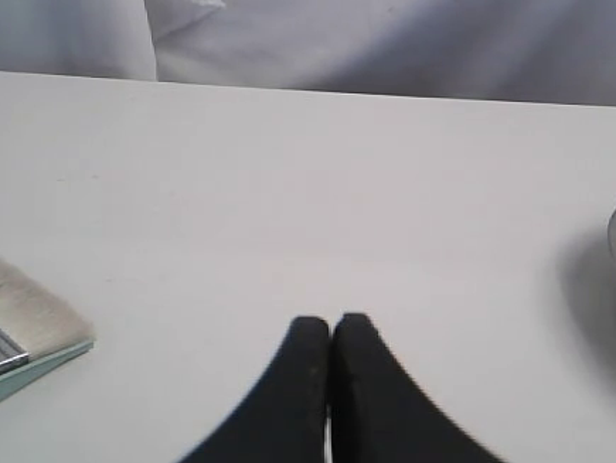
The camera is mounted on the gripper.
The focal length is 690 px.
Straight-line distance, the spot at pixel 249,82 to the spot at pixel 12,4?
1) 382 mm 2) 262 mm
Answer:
2
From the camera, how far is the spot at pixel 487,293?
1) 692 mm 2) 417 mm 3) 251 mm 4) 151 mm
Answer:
2
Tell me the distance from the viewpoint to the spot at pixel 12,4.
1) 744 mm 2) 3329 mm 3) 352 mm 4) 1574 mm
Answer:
1
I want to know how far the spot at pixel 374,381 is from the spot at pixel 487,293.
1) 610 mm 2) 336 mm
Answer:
2
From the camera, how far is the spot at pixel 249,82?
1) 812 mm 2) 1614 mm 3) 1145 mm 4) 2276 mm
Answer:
1
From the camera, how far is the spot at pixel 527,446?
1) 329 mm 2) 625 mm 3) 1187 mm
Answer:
1
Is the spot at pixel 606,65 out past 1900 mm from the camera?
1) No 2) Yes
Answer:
1
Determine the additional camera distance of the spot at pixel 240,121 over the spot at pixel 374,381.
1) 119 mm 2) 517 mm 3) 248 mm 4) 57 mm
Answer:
2
